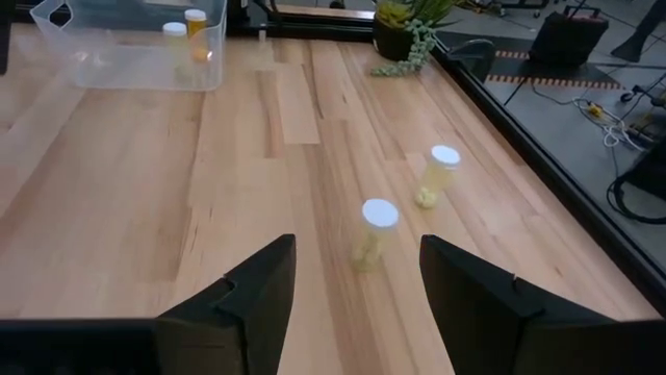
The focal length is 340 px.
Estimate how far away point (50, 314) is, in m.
0.221
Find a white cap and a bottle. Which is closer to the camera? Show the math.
White cap: pixel (380, 211), depth ≈ 24.1 cm
Bottle: pixel (444, 156), depth ≈ 30.0 cm
Compare the depths: 24.1 < 30.0
Answer: white cap
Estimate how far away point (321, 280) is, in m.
0.265
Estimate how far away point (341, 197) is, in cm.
33.4
